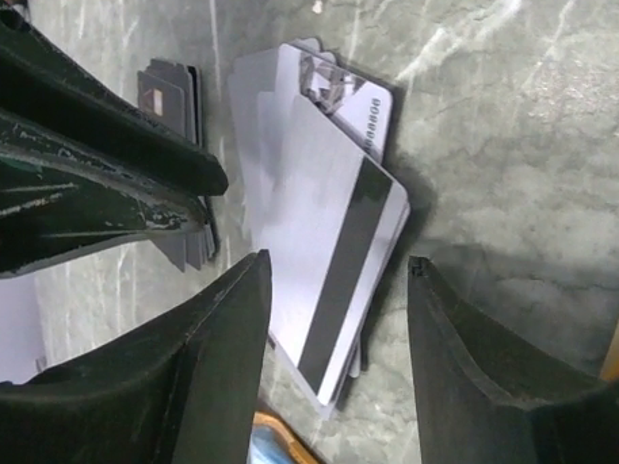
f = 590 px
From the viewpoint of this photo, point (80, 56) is 0.387m away.
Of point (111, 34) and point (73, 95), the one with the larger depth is point (111, 34).
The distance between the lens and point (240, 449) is 0.115m.
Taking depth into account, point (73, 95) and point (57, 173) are 0.026m apart.
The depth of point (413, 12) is 0.138m.
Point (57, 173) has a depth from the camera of 0.179m.
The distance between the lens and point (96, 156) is 0.175m.
